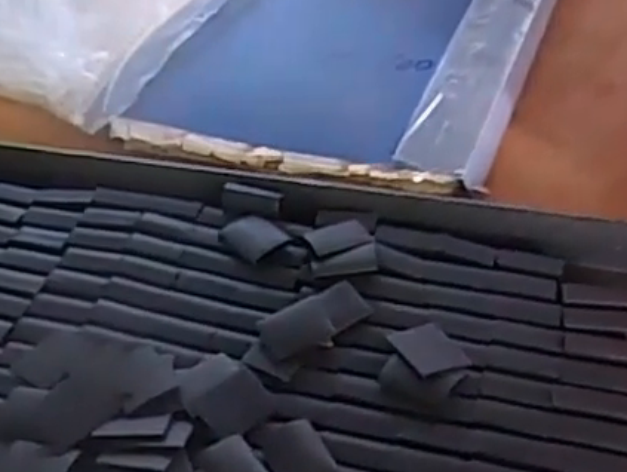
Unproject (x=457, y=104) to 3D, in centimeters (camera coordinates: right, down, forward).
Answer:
(8.1, -7.4, 53.5)

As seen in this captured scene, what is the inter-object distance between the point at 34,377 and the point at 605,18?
434 millimetres

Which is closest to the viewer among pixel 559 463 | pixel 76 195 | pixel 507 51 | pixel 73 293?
pixel 559 463

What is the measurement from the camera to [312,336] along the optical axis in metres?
0.429

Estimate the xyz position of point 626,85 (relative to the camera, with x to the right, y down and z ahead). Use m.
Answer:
(0.191, -0.092, 0.577)

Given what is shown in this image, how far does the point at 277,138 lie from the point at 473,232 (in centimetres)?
13.0

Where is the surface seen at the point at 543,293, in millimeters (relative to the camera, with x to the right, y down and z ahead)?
(109, 27, 445)

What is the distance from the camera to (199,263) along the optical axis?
47.2 centimetres

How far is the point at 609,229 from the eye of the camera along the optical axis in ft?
1.526

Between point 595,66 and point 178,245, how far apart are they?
29.6cm

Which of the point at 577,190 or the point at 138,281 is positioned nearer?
the point at 138,281

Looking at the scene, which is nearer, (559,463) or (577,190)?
(559,463)

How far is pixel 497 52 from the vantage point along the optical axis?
0.572 m

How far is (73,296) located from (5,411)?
7.4cm

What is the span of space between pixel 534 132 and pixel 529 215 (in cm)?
10.5

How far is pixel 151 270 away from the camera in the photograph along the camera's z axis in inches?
18.56

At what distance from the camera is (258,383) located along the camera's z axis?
412 millimetres

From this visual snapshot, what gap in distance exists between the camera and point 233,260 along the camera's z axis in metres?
0.470

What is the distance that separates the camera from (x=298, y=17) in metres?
0.618

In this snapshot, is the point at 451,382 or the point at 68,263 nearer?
the point at 451,382

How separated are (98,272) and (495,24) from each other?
292 mm

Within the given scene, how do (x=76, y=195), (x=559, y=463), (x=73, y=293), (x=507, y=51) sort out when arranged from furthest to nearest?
(x=507, y=51) → (x=76, y=195) → (x=73, y=293) → (x=559, y=463)

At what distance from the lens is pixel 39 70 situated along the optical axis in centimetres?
59.6
